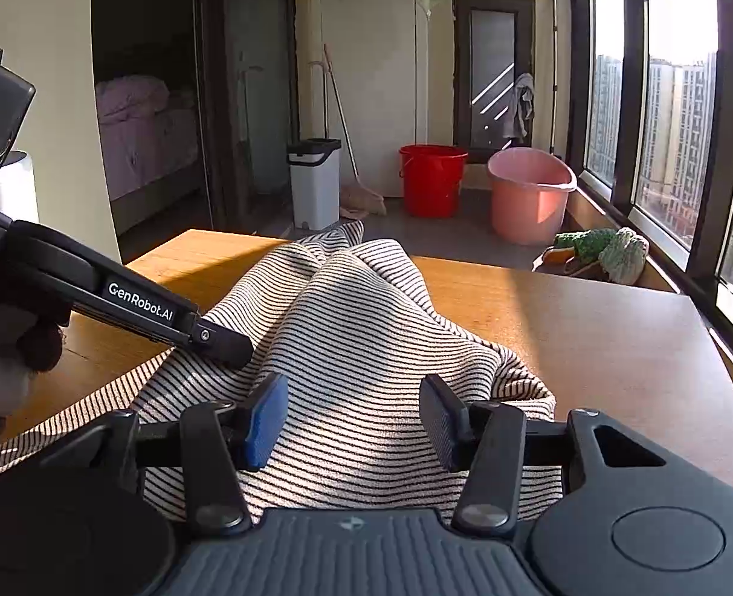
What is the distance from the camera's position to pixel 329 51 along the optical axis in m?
2.10

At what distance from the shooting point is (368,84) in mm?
2162

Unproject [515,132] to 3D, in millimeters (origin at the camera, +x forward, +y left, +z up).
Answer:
(2217, -799, 876)

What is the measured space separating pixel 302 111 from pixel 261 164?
0.39m

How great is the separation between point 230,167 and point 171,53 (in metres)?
0.88

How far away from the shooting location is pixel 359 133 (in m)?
2.26

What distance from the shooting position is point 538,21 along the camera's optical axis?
1.93 m

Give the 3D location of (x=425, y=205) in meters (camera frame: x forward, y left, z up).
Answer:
(2.120, -0.283, 0.437)

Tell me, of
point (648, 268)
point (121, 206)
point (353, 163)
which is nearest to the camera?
point (648, 268)

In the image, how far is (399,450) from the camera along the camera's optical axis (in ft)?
0.64

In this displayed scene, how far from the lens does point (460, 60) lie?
2.11 meters

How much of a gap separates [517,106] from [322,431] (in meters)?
2.33

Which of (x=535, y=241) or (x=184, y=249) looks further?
(x=535, y=241)

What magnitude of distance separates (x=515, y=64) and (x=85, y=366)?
94.77 inches

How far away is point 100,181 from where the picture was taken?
2.561 feet

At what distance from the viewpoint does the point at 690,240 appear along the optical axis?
1.17m

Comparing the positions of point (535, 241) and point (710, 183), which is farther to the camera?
point (535, 241)

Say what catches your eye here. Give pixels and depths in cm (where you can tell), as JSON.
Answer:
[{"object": "garment", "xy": [364, 327]}, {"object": "table", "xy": [606, 340], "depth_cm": 32.0}]
